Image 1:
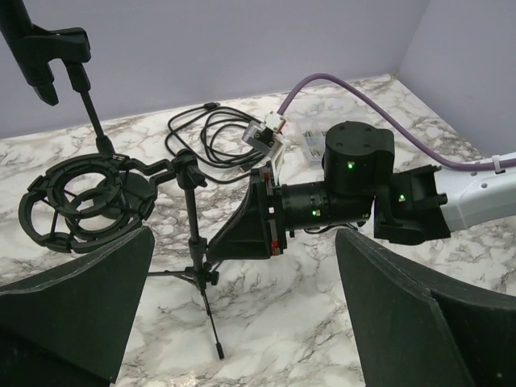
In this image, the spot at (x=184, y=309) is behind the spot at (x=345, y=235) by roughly 36 cm.
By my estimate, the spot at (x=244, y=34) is 74 cm from the camera.
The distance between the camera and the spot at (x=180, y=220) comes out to 60 cm.
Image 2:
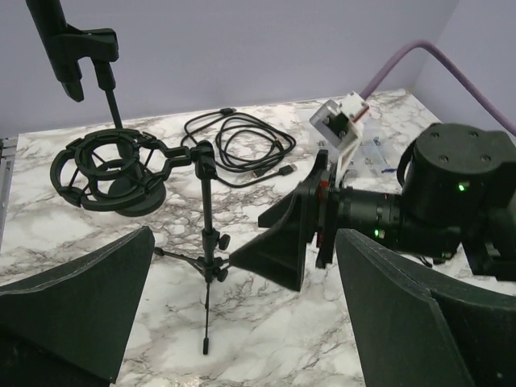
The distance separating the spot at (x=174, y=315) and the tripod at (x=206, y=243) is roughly 16 cm.
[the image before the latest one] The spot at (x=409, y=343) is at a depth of 8 cm.
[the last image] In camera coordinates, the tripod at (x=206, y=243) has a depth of 42 cm.
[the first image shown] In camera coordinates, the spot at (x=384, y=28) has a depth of 89 cm.
